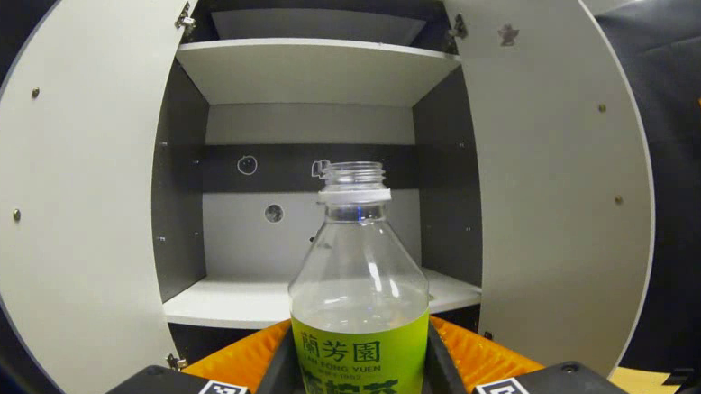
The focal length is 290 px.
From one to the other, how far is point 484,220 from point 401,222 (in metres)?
0.068

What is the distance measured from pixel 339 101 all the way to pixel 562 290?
161mm

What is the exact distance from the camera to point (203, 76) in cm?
12.3

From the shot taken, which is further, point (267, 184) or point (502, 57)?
point (267, 184)

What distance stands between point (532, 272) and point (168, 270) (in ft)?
0.465

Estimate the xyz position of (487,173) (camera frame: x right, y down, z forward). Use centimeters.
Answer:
(5.5, -1.0, 10.6)

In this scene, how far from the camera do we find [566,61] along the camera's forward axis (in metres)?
0.060

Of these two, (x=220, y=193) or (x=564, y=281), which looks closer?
(x=564, y=281)

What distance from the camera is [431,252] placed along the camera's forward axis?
159 millimetres

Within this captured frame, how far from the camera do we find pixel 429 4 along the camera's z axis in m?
0.126

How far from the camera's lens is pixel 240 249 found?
153mm

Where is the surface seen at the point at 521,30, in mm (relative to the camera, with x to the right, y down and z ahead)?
(62, -69, 75)

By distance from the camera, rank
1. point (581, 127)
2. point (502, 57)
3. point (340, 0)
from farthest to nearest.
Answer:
point (340, 0) > point (502, 57) > point (581, 127)

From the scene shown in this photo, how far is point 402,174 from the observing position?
0.174m

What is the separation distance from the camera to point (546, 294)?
72 mm

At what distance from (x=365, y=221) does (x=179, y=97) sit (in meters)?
0.109

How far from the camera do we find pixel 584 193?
61 millimetres
